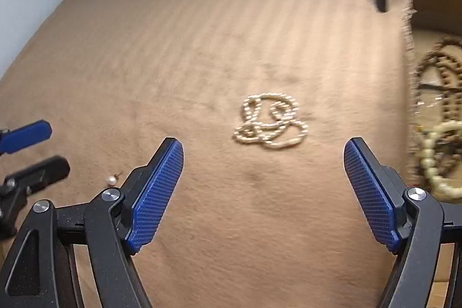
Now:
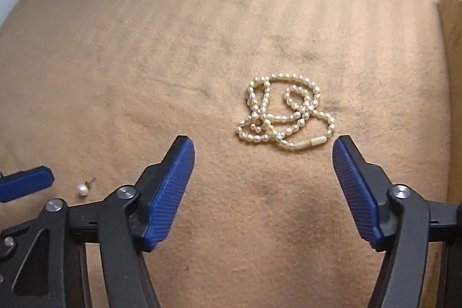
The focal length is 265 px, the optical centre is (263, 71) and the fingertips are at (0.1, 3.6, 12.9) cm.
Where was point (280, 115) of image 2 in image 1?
[267, 123]
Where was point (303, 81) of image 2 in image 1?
[285, 98]
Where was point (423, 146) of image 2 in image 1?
[378, 147]
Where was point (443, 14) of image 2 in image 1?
[403, 42]
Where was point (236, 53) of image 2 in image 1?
[236, 77]
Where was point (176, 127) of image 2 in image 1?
[189, 132]
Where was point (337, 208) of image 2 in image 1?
[306, 190]
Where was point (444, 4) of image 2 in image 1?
[404, 34]
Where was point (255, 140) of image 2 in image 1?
[248, 141]
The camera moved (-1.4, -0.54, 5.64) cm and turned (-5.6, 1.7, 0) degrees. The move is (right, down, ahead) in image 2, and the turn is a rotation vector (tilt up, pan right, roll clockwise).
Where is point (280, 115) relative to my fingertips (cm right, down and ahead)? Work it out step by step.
In image 1: (267, 123)
Lens distortion: small
With the camera's turn undone = (267, 123) rotated by (5.6, -1.7, 0) degrees = (259, 97)
Disparity in x = 259 - 280 = -21 px
Pixels from centre = 259 - 263 = -4 px
Depth = (focal length × move right - pixels from centre × move ahead) / disparity = (265 × (-1.4) - (-4) × 5.64) / (-21) = (-371 - (-22.56)) / (-21) = -348.44 / (-21) = 16.6 cm
Right of the camera = (x - centre x) × depth / focal length = (280 - 263) × 16.6 / 265 = 1.1 cm
Down from the camera = (y - centre y) × depth / focal length = (115 - 71) × 16.6 / 265 = 2.8 cm
Offset = (right, down, depth) - fingertips = (1.1, 2.8, 16.6) - (0.1, 3.6, 12.9) = (1.0, -0.8, 3.7) cm
Would closing now pinch that exact spot? no
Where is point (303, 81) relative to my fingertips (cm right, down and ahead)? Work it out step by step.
In image 1: (285, 98)
Lens distortion: small
With the camera's turn undone = (285, 98) rotated by (5.6, -1.7, 0) degrees = (277, 72)
Disparity in x = 277 - 303 = -26 px
Pixels from centre = 277 - 263 = 14 px
Depth = (focal length × move right - pixels from centre × move ahead) / disparity = (265 × (-1.4) - 14 × 5.64) / (-26) = (-371 - 78.96) / (-26) = -449.96 / (-26) = 17.3 cm
Right of the camera = (x - centre x) × depth / focal length = (303 - 263) × 17.3 / 265 = 2.6 cm
Down from the camera = (y - centre y) × depth / focal length = (81 - 71) × 17.3 / 265 = 0.7 cm
Offset = (right, down, depth) - fingertips = (2.6, 0.7, 17.3) - (0.1, 3.6, 12.9) = (2.5, -2.9, 4.4) cm
Would closing now pinch that exact spot? no
